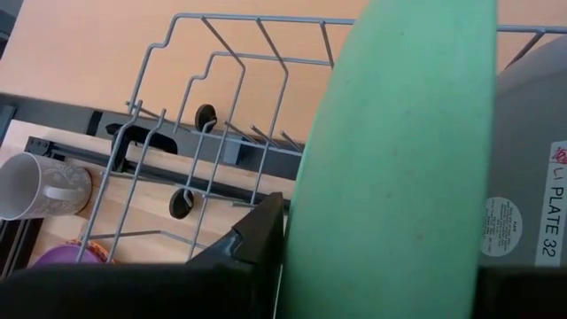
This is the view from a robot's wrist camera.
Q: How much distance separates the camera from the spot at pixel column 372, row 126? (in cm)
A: It's about 6.8 cm away.
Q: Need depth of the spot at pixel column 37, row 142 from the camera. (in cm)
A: Estimated at 56.4 cm.
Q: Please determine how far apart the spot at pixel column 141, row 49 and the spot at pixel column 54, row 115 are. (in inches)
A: Estimated: 9.3 in.
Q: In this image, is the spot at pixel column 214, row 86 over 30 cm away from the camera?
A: yes
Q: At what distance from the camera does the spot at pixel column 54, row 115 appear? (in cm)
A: 59.2 cm from the camera.
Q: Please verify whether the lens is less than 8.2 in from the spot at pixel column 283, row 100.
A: no
